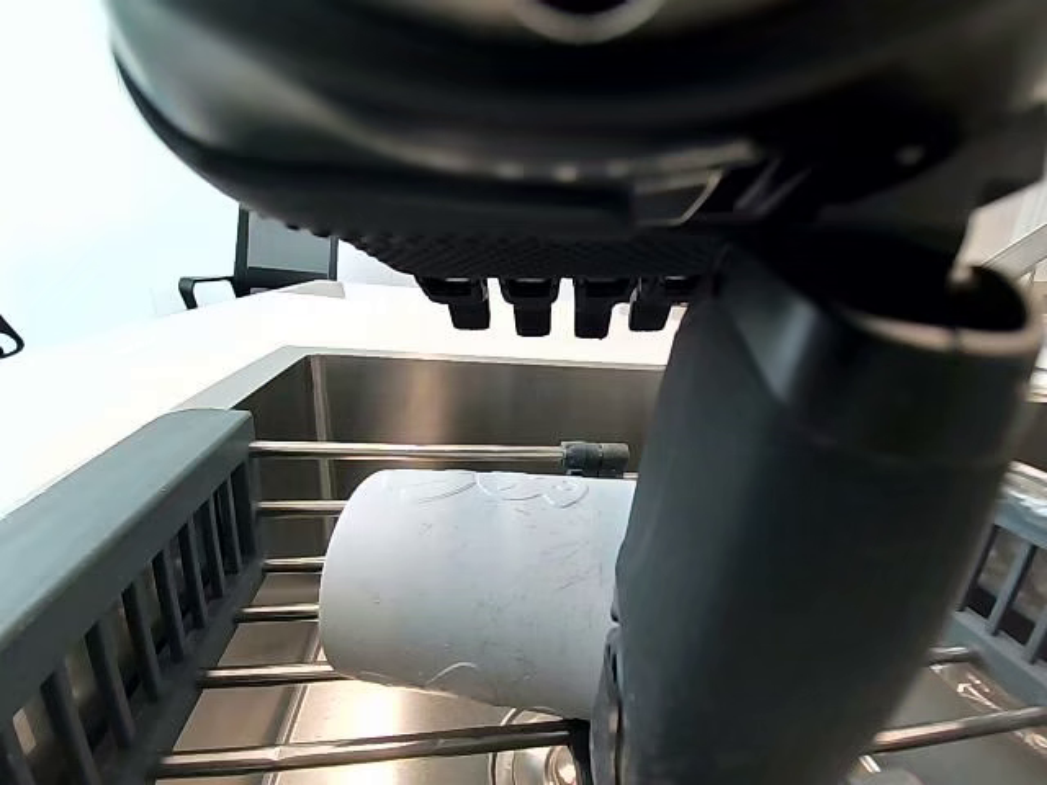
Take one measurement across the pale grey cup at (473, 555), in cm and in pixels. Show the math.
Physical span ≈ 5.9 cm
Edge pixels: (451, 694), (487, 473)
Span in the image = √((487 − 451)² + (694 − 473)²) = 224 px
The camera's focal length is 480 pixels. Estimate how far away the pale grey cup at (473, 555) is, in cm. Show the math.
Depth = focal length × physical span / span in the image = 480 × 5.9 / 224 = 12.6 cm
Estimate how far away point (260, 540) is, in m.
0.17
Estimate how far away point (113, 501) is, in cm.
12.3
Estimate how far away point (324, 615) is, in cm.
12.5
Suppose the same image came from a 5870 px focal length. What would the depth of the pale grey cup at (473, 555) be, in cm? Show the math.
Depth = focal length × physical span / span in the image = 5870 × 5.9 / 224 = 154.6 cm
